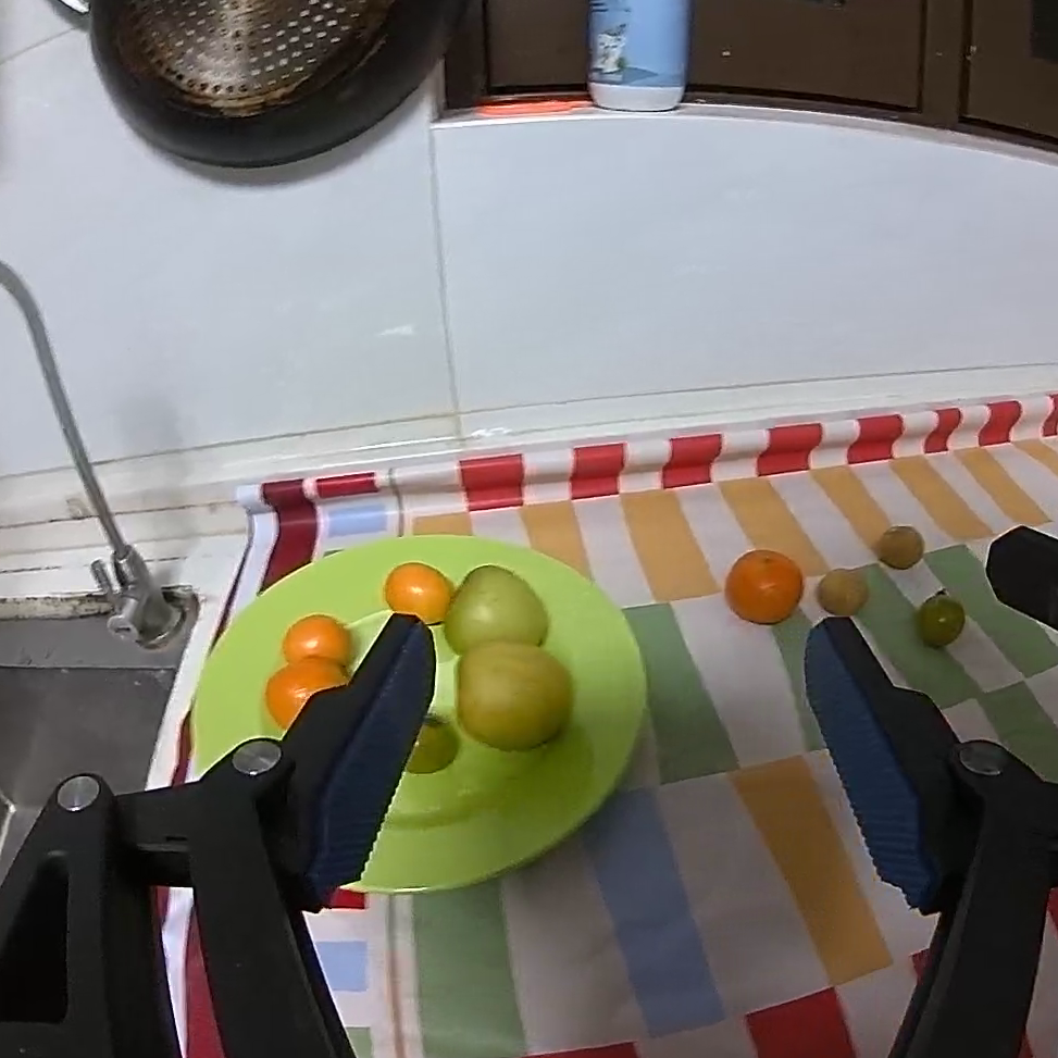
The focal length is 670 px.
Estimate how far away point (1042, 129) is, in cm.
47.0
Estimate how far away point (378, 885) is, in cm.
19.7
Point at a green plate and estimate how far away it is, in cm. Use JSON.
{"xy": [467, 821], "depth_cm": 23.4}
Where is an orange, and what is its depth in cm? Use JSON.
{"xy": [763, 586], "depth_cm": 33.9}
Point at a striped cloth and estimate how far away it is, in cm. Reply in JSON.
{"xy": [709, 959], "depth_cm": 19.3}
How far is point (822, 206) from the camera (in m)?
0.407
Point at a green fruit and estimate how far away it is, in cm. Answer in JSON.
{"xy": [515, 694], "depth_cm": 25.7}
